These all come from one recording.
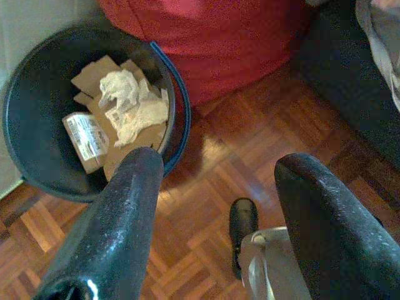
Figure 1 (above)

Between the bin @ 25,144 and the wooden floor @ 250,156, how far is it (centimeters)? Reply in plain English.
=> My estimate is 49 cm.
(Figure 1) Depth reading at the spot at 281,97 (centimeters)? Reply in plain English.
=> 66 cm, roughly.
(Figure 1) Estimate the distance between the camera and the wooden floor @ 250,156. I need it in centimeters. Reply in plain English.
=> The depth is 66 cm.
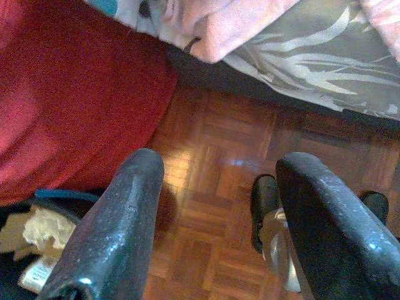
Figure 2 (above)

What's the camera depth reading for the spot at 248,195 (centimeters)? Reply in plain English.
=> Roughly 65 cm.
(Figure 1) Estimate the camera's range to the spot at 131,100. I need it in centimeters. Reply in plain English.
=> The spot at 131,100 sits about 52 cm away.
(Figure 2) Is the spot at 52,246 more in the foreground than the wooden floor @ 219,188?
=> Yes.
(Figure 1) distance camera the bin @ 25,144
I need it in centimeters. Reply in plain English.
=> Estimated at 44 cm.
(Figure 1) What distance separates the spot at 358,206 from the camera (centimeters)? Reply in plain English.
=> I'd say 7 cm.
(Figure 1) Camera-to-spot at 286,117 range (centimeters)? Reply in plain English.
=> Its depth is about 66 cm.
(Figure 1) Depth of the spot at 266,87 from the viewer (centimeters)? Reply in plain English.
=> About 67 cm.
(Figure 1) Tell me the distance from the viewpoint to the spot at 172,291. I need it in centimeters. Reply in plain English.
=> 63 cm from the camera.
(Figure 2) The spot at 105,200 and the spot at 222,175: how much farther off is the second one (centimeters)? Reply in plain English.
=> Approximately 59 cm.
